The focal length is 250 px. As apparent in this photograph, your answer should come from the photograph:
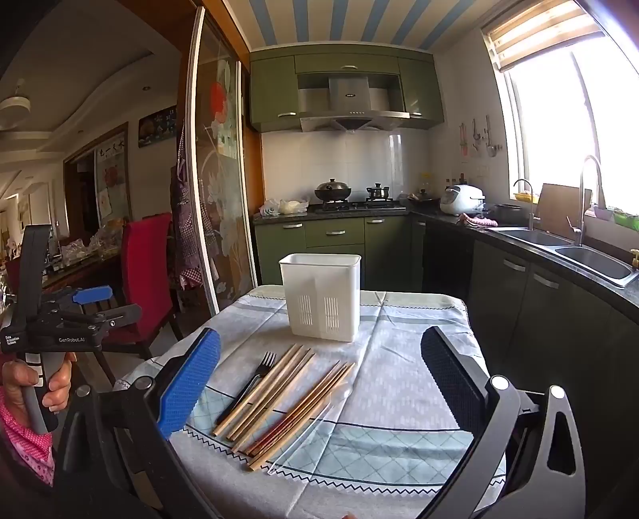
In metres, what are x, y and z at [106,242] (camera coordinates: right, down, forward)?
(-1.651, -0.163, 1.396)

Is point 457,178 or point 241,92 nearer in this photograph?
point 241,92

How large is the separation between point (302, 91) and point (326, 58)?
1.603 ft

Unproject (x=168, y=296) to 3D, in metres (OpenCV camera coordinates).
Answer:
(-0.889, 0.197, 1.266)

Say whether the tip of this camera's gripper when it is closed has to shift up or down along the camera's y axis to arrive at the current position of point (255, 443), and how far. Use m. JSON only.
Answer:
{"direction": "down", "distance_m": 0.190}

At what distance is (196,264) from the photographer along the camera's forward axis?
4.283 ft

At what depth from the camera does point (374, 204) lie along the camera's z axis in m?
2.059

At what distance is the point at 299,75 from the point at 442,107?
1339mm

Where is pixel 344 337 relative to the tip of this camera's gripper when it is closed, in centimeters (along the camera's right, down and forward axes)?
(5.1, 10.4, 32.4)

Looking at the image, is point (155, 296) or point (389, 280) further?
point (389, 280)

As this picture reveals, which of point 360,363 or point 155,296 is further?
point 155,296

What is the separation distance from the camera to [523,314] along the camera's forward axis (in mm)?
680

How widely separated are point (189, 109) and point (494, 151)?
6.348 feet

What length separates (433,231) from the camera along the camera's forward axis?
4.837ft

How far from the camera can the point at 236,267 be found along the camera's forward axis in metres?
1.523

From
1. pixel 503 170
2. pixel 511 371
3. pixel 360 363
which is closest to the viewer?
pixel 360 363

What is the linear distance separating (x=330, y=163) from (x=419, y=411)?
2314 mm

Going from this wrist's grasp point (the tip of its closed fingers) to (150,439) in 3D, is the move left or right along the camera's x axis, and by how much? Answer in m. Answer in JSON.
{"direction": "left", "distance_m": 0.048}

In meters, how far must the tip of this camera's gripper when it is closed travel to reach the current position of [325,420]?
0.230

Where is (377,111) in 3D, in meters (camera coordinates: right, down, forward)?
(0.492, -1.246, 1.697)

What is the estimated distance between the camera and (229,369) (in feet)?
1.281

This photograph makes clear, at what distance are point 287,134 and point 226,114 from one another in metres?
0.975

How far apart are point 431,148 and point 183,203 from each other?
91.79 inches

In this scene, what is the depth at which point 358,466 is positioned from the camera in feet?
0.676

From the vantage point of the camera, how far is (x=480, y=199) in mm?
1399

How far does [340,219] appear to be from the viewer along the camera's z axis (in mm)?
1894

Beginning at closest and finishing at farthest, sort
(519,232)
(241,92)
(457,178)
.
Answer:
(519,232)
(241,92)
(457,178)
